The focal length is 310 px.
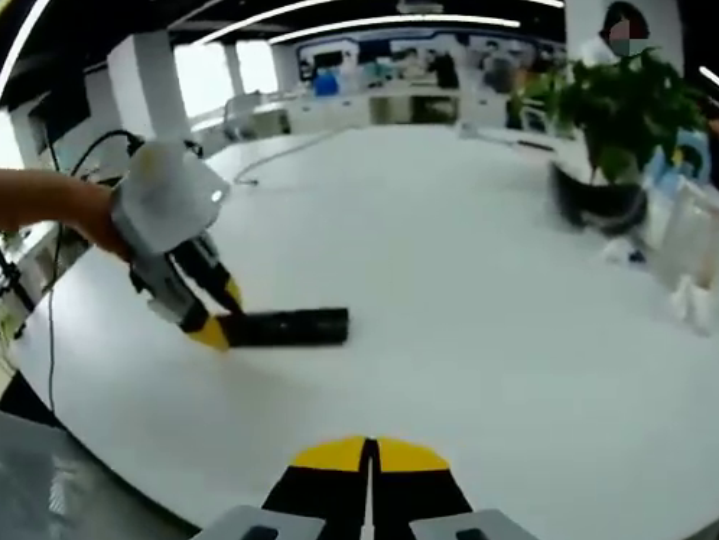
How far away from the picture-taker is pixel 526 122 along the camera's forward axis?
214.9 centimetres

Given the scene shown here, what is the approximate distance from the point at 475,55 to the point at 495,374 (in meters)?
3.979

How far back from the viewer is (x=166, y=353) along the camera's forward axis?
0.285 metres

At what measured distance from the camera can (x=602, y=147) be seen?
34.4 cm

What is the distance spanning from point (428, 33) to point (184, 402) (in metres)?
5.935

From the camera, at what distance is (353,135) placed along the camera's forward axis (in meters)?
0.957

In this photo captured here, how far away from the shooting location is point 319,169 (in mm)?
690

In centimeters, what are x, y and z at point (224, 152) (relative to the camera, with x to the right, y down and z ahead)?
(-56.8, -50.4, 113.4)

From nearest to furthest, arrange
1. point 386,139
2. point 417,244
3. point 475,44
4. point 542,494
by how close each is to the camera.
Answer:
1. point 542,494
2. point 417,244
3. point 386,139
4. point 475,44

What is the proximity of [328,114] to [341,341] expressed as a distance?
107.80 inches

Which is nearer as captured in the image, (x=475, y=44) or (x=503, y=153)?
(x=503, y=153)

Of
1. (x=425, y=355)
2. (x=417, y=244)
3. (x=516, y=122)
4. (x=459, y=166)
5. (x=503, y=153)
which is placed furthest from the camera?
(x=516, y=122)

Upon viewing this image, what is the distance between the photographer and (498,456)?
0.551 ft

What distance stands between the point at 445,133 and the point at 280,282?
2.538 ft

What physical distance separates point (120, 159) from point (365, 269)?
490.0 cm

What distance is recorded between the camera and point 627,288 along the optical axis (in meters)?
0.268

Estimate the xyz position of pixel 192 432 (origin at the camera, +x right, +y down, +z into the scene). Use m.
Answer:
(-0.146, 0.138, 0.208)

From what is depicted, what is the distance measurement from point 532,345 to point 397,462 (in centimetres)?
21.4

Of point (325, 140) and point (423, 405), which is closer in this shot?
point (423, 405)

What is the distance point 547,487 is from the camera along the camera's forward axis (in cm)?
13.9

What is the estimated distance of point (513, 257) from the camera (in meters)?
0.341

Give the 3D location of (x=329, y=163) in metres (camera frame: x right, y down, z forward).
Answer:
(-0.073, -0.261, 0.716)

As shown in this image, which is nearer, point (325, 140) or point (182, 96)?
point (325, 140)
